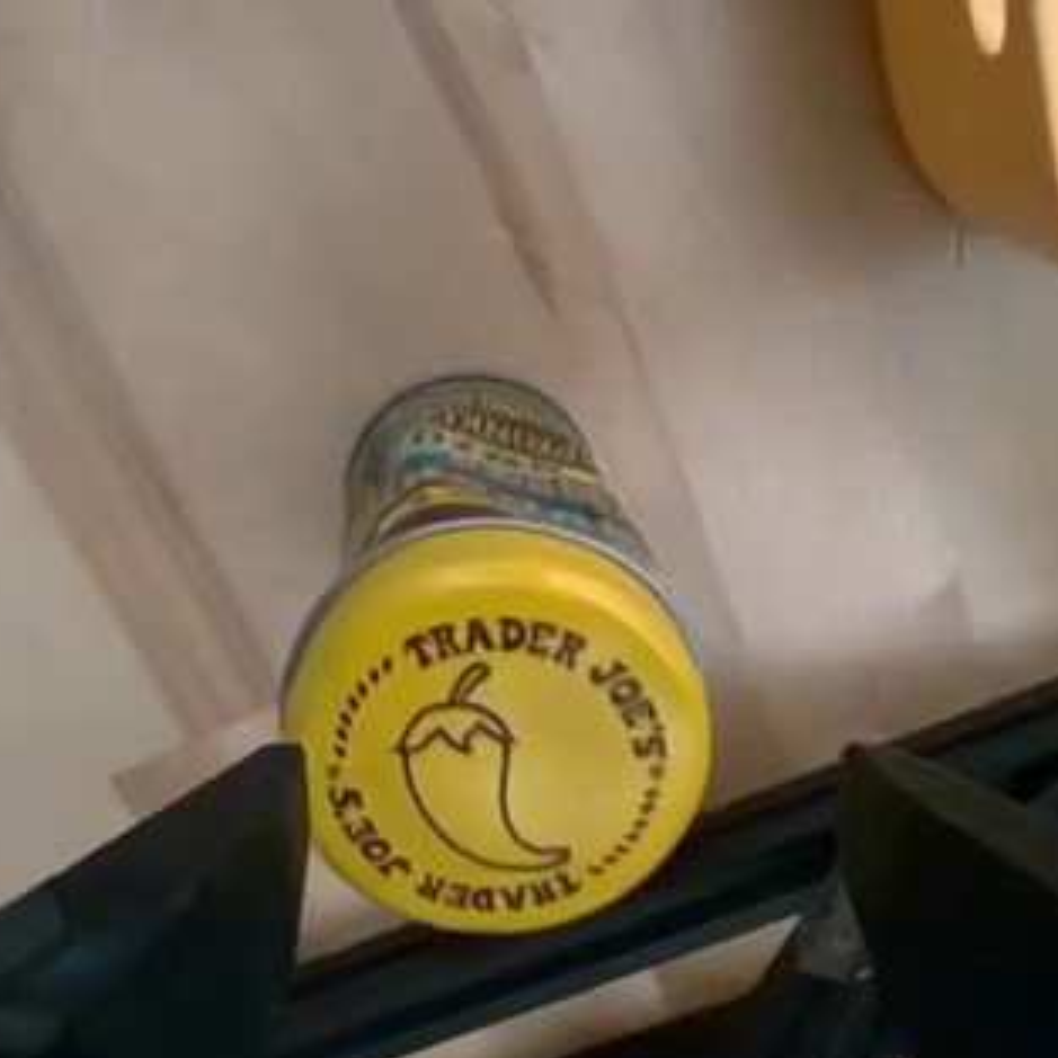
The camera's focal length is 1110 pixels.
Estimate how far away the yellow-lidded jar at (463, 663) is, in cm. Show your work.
Actual size ~ 4.3 cm
Edge pixels: (282, 729), (663, 591)
Size in pixels = sqrt((663 - 282)**2 + (729 - 591)**2) = 405 px
Depth = focal length * actual size / size in pixels = 1110 * 4.3 / 405 = 11.8 cm
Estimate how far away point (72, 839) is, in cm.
25.0
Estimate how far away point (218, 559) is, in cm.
22.5
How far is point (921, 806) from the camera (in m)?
0.094
